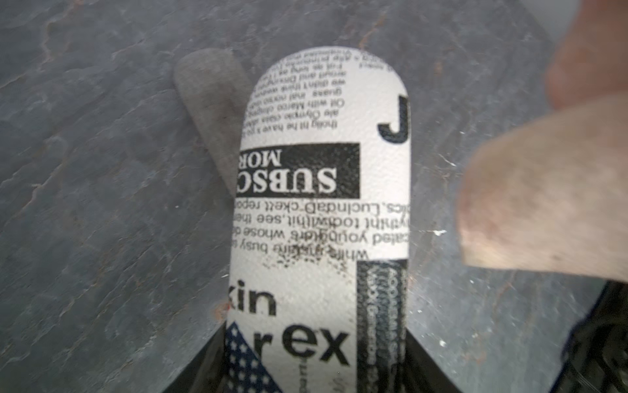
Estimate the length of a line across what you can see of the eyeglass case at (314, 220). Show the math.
True span ≈ 6.0 cm
Edge pixels: (233, 217), (409, 224)
Span in the image = √((409 − 233)² + (224 − 217)²) = 176 px
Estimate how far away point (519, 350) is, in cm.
23.4
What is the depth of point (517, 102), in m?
0.325
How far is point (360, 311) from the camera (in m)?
0.064
